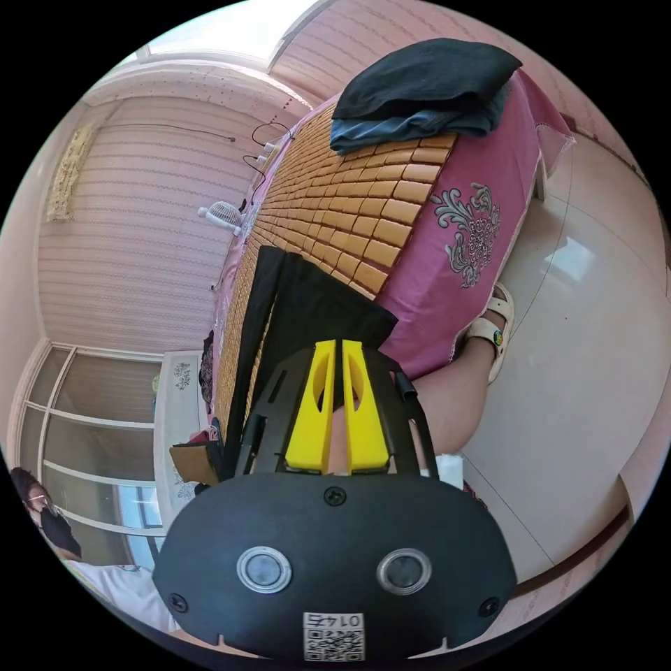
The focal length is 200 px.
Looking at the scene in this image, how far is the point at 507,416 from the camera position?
42.7cm

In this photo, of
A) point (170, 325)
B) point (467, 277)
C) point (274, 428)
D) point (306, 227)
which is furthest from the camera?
point (170, 325)

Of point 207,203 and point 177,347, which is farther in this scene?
point 177,347

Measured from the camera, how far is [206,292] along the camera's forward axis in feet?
5.719

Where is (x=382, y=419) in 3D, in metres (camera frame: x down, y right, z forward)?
(0.030, 0.018, 0.071)

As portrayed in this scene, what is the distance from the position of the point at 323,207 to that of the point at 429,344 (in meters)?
0.269

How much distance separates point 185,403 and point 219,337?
891mm

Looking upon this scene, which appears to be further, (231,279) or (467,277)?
(231,279)

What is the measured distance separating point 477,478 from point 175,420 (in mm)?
2059

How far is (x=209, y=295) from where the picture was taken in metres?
1.776

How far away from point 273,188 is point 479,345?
84.7cm

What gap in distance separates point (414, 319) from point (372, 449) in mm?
169

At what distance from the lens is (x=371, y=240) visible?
0.188m

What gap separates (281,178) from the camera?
1.752 ft

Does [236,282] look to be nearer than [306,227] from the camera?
No

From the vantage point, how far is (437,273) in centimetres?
17.9

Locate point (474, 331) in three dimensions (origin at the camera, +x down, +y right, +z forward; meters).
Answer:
(-0.027, 0.356, 0.433)

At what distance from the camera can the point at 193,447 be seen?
2.550 feet

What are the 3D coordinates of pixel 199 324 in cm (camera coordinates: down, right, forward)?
(-19.4, -153.4, 187.5)

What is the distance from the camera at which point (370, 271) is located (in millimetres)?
191

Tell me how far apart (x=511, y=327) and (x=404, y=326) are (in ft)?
1.615

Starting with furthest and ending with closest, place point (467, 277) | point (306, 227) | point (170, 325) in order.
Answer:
point (170, 325), point (306, 227), point (467, 277)

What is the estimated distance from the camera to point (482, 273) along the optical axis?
9.16 inches
